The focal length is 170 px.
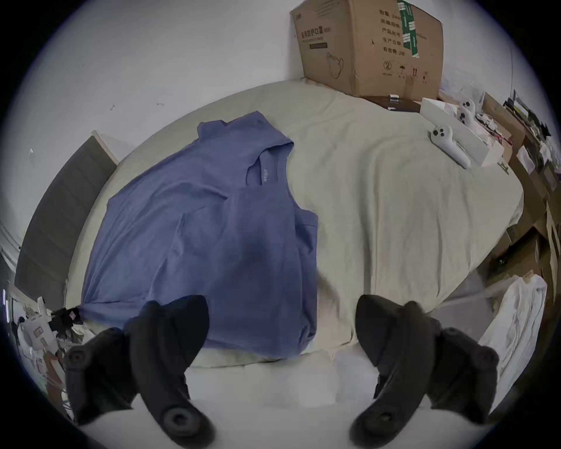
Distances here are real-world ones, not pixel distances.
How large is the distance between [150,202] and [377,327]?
445 millimetres

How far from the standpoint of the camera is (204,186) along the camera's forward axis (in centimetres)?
27.4

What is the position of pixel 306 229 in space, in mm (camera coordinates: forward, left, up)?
(182, -29, -6)

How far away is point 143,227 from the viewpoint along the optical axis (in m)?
0.272

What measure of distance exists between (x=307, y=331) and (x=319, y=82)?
0.972m

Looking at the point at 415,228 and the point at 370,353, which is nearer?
the point at 370,353

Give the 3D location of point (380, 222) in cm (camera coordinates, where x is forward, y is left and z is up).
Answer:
(17.7, -12.0, 0.2)

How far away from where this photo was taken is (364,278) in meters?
0.150

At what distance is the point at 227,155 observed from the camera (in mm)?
321

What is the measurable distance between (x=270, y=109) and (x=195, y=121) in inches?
15.61

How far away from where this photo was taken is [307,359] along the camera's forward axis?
12.5cm

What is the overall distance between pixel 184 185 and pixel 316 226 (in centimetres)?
28.0

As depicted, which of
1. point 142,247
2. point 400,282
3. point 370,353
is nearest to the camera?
point 370,353

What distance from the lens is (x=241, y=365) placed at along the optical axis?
12.8 centimetres

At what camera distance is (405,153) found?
0.235 m

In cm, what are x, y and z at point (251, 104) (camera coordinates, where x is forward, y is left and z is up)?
(52.6, 11.1, 46.6)

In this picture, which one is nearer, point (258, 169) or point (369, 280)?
point (369, 280)

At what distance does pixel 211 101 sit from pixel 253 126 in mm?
788

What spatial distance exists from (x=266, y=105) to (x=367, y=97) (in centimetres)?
36.1

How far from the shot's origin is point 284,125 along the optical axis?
1.157ft

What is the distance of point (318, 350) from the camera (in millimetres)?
129

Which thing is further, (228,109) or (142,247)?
(228,109)

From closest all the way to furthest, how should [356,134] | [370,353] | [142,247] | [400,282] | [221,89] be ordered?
[370,353], [400,282], [142,247], [356,134], [221,89]
